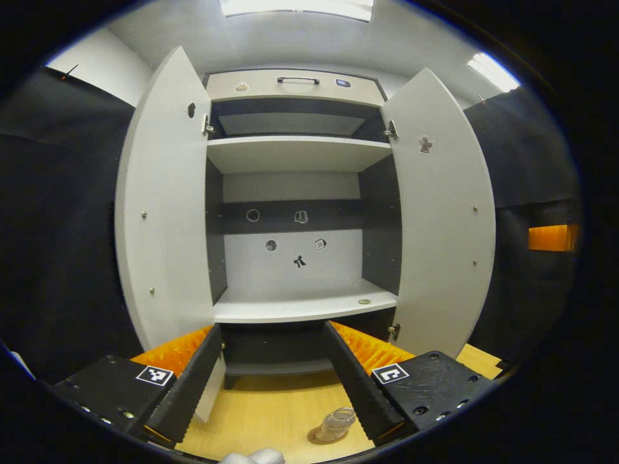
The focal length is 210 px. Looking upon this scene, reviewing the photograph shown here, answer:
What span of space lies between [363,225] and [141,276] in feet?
2.111

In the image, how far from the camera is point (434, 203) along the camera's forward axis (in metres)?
0.345

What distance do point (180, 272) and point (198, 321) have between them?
11.7cm

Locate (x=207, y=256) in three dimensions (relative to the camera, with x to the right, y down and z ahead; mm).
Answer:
(-221, 63, 409)

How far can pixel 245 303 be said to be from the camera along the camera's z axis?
469 millimetres

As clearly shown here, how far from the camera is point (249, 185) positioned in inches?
24.42

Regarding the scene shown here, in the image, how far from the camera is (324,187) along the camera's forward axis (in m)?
0.670

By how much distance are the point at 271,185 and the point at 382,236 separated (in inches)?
15.09

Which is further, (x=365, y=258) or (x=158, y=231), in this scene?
(x=365, y=258)

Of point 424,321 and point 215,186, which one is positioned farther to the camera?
point 215,186

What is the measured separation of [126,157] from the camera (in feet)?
0.416

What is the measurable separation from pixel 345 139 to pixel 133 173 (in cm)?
43.6

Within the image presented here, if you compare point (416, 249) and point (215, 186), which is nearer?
point (416, 249)

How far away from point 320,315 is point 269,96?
59.2 cm

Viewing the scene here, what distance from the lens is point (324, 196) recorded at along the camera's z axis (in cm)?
67.1

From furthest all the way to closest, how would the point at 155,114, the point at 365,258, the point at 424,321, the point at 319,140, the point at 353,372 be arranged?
1. the point at 365,258
2. the point at 319,140
3. the point at 424,321
4. the point at 155,114
5. the point at 353,372

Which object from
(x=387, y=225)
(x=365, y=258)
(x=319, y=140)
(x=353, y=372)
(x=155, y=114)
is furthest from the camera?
(x=365, y=258)

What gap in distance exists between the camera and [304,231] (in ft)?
2.166

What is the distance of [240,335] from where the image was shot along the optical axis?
561mm

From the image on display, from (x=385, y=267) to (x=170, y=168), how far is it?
0.556 meters

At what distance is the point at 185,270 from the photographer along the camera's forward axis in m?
0.265

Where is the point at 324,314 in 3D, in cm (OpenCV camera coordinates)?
(3.7, 20.1, 41.2)

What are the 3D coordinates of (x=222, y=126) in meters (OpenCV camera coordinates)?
(-0.254, -0.380, 0.524)
